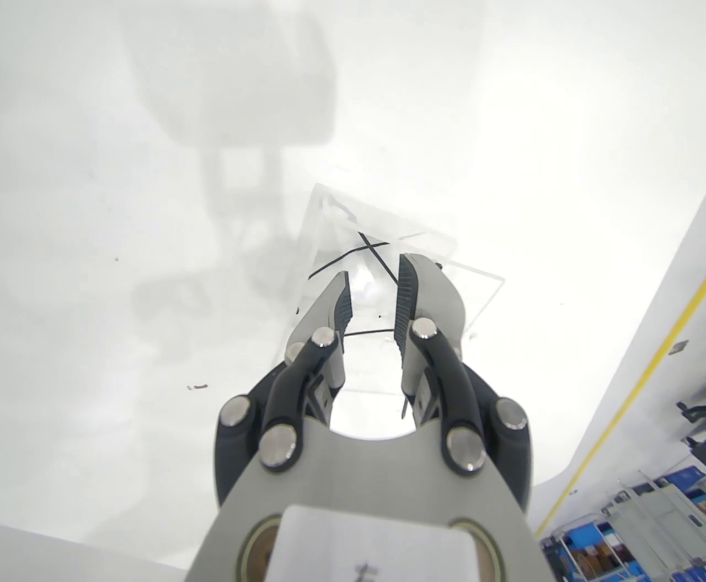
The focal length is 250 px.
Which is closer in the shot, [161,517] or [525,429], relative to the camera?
[525,429]

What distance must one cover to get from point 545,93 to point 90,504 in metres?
0.447

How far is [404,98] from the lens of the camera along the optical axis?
0.112 metres

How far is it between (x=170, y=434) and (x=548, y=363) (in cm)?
34.0

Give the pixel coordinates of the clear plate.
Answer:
(429,242)

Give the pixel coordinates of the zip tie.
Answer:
[352,251]

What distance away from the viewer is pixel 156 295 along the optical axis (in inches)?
5.22

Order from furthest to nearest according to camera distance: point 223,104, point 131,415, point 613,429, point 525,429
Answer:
point 613,429 → point 131,415 → point 223,104 → point 525,429

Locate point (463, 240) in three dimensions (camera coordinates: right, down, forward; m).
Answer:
(0.056, -0.020, 0.156)

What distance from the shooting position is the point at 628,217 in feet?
0.572

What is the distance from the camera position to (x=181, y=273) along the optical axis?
0.425ft

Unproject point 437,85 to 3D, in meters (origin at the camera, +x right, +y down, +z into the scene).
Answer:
(0.029, -0.085, 0.112)

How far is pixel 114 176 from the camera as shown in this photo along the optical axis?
104mm

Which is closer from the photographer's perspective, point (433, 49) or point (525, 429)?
point (525, 429)

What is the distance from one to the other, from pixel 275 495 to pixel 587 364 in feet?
1.098

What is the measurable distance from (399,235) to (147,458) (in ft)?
0.862

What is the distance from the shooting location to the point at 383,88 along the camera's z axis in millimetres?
109

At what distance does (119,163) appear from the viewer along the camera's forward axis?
102 mm

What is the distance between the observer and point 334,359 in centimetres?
8.5
